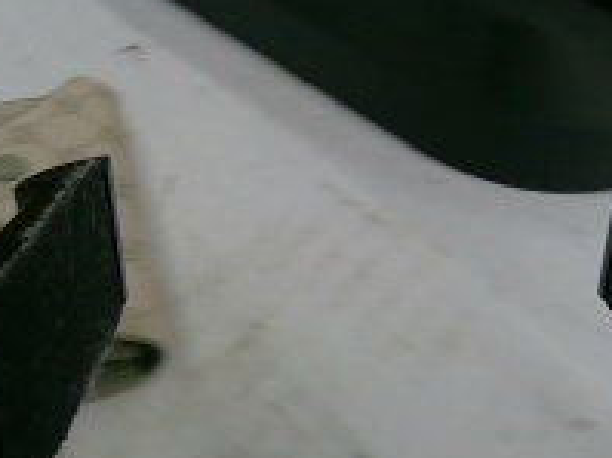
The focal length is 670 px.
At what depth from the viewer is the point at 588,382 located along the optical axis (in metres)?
0.182

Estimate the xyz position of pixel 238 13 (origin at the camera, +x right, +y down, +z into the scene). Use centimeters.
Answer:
(-2.7, -8.7, 27.0)

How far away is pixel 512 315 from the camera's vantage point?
7.72 inches

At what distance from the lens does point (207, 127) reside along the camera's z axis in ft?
0.813

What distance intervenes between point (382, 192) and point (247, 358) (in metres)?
0.077

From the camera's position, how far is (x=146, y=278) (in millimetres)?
184

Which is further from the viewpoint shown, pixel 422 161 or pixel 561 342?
pixel 422 161

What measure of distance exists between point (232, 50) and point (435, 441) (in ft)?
0.589

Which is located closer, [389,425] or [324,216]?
[389,425]

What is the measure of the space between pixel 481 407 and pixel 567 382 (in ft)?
0.085

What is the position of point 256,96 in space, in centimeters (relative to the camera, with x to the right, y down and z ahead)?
(-1.9, -5.1, 26.0)

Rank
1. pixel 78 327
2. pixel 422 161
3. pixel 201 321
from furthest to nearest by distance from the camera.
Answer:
pixel 422 161 → pixel 201 321 → pixel 78 327

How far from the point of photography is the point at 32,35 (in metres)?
0.285

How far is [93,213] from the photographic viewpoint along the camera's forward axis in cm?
10.0

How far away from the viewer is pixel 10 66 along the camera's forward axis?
0.889 ft

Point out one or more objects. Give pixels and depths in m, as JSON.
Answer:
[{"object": "beige pouch", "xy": [81, 121], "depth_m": 0.209}]

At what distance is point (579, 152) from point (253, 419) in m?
0.132

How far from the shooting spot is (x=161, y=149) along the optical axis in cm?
24.0
